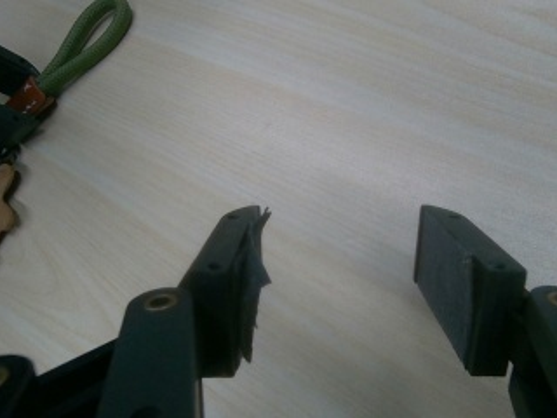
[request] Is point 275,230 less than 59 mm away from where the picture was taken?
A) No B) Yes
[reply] A
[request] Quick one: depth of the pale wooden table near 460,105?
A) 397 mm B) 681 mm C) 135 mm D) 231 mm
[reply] C
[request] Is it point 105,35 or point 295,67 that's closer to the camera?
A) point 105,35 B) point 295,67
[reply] B
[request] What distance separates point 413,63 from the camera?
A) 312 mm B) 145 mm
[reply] B
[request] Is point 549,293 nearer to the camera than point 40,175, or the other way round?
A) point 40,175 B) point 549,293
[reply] B
